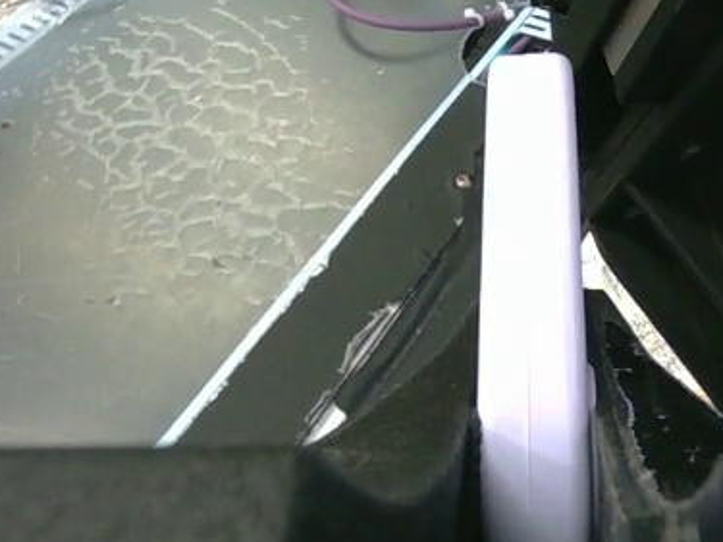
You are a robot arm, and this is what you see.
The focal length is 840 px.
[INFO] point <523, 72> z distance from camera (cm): 11.2
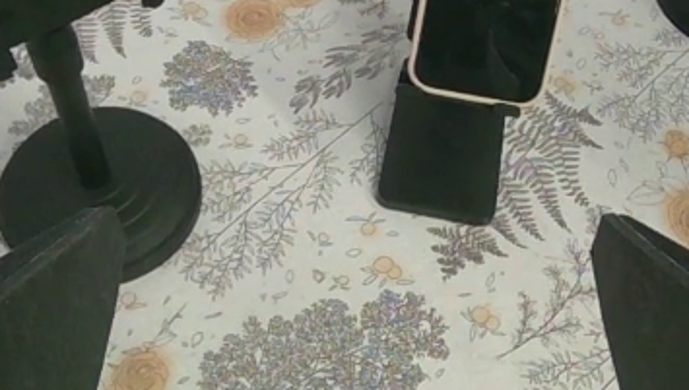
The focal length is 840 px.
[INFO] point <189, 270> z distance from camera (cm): 46.5
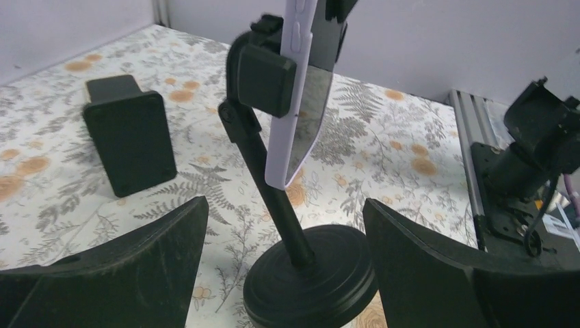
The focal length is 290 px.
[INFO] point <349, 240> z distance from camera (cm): 23.5
